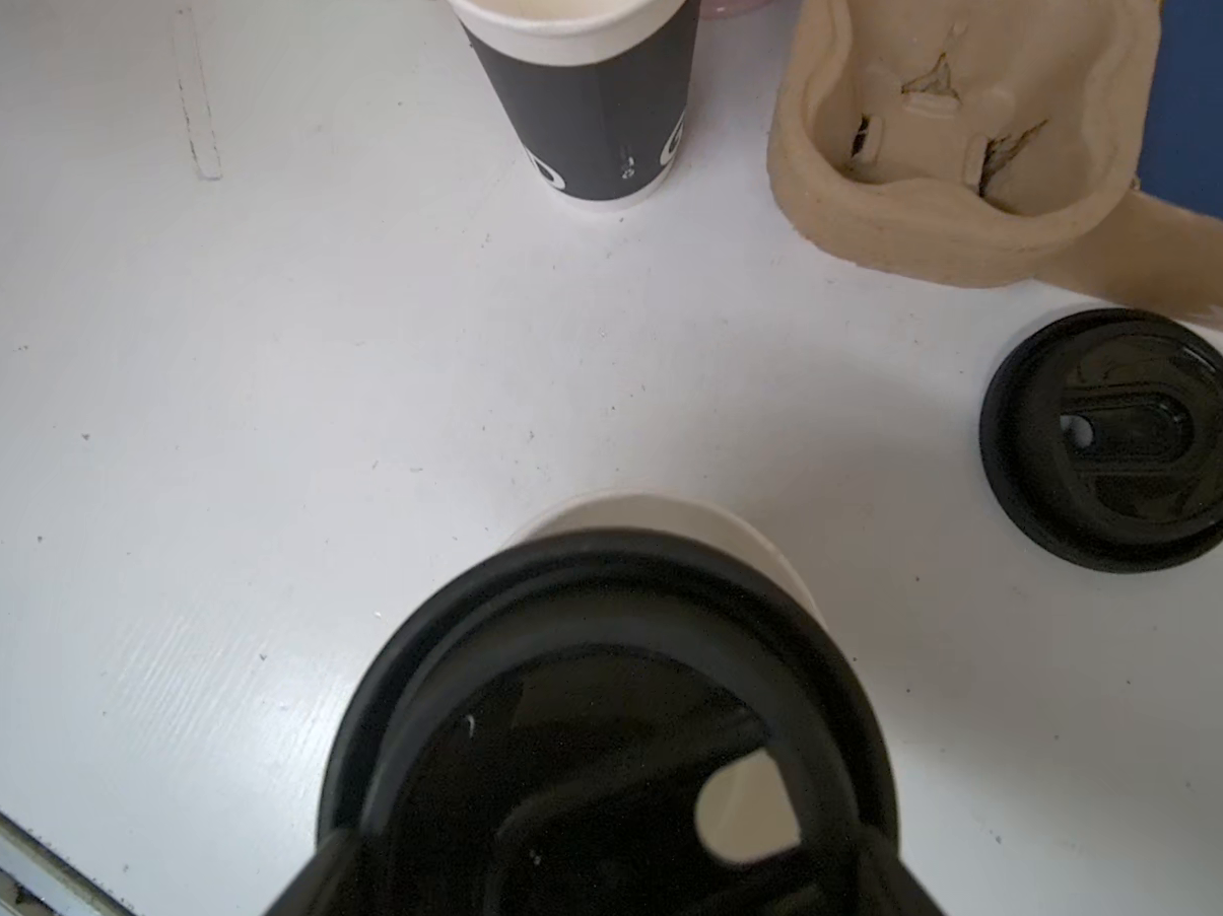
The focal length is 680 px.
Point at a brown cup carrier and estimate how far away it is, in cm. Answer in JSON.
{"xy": [963, 99], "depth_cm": 24.8}
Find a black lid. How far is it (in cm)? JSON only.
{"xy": [1119, 421], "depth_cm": 23.1}
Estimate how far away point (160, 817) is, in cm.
26.6
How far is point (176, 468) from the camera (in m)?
0.290
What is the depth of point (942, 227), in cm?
19.9
